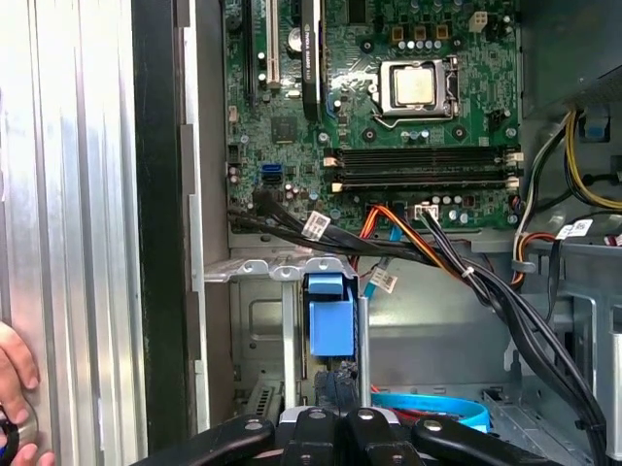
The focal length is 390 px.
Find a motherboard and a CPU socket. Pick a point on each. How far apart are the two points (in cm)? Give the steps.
Motherboard: pixel (365, 102), depth ≈ 32.2 cm
CPU socket: pixel (413, 89), depth ≈ 31.7 cm
Difference in the image plane ≈ 4.0 cm
Depth difference = 32.2 - 31.7 = 0.5 cm
Total distance = √(difference in the image plane² + depth difference²) = √(4.0² + 0.5²) = 4.0 cm
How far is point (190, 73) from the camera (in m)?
0.174
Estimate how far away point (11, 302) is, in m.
0.348
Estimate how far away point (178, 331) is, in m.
0.170
